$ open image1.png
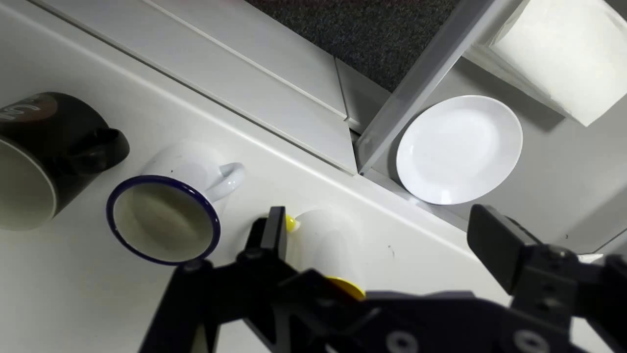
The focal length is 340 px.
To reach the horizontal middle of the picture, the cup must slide right.
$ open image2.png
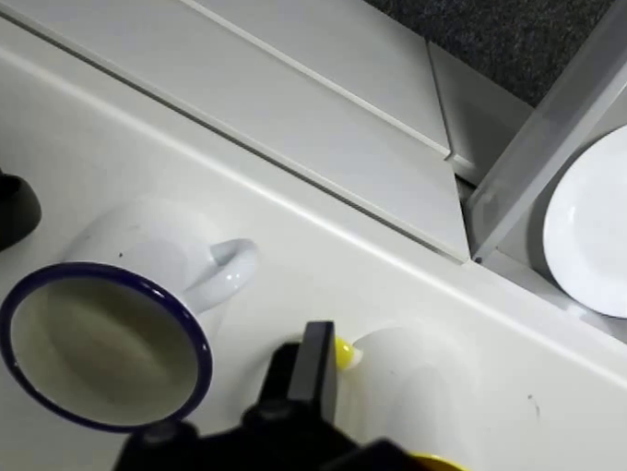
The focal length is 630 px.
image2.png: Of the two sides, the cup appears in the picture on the left.
